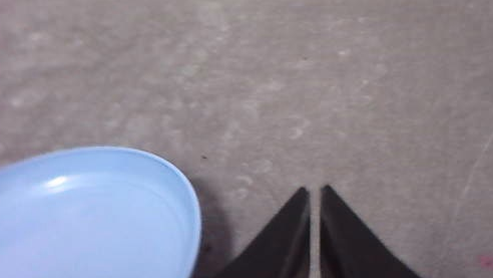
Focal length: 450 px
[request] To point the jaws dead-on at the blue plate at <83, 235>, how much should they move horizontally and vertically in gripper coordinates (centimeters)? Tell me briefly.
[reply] Move 14.2cm left and 11.2cm down.
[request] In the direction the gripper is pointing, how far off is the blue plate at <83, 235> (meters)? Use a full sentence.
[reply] Only counting the approach direction, the blue plate at <83, 235> is forward of the fingertip plane by 0.126m.
